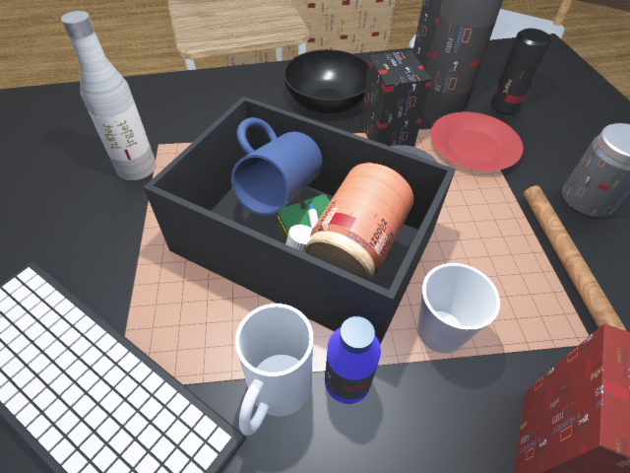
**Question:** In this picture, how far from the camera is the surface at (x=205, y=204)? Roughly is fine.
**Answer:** The camera depth at the surface at (x=205, y=204) is 60 centimeters.

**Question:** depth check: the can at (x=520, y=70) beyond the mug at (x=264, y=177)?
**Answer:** Yes

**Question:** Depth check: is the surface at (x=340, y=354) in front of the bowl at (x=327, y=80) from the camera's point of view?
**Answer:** Yes

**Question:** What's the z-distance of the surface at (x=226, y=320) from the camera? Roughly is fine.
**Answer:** From where the picture was taken, the surface at (x=226, y=320) is about 52 centimeters away.

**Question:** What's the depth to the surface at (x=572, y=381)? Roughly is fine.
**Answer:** The distance between the lens and the surface at (x=572, y=381) is 37 centimeters.

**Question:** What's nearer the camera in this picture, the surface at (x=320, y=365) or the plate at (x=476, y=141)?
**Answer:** In the depth comparison of the surface at (x=320, y=365) and the plate at (x=476, y=141), the closer one is the surface at (x=320, y=365).

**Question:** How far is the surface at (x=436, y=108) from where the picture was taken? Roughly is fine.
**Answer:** The camera is separated from the surface at (x=436, y=108) by 78 centimeters.

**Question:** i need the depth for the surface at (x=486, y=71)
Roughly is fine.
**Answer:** The surface at (x=486, y=71) sits 87 centimeters from the camera.

